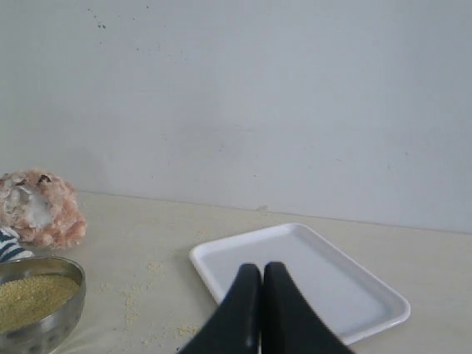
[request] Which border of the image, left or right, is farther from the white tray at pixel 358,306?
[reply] left
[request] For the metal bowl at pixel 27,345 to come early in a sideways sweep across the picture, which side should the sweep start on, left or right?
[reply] left
